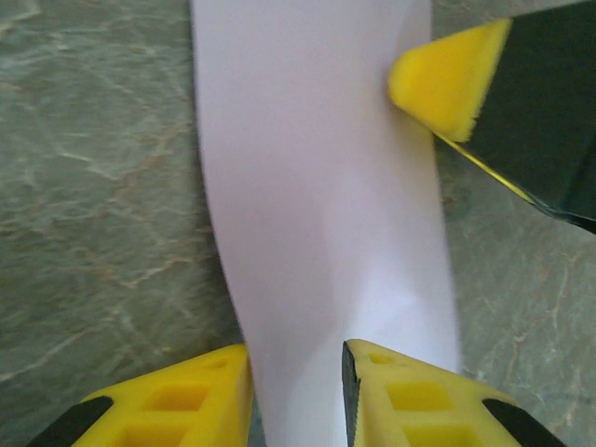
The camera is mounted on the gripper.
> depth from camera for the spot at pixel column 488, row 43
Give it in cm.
10.2 cm.
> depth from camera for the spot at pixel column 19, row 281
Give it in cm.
7.4 cm.
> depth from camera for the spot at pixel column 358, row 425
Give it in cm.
7.0 cm.
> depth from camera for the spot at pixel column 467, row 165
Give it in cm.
16.5 cm.
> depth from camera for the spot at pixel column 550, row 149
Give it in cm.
10.2 cm.
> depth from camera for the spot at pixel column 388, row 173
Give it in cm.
13.6 cm.
